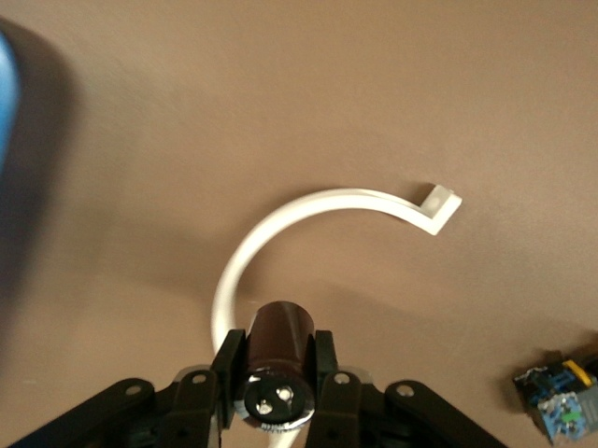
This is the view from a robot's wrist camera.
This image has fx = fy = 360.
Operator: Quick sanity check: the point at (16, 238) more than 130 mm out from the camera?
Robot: Yes.
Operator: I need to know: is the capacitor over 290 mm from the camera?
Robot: No.
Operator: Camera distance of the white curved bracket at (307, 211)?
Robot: Around 191 mm.
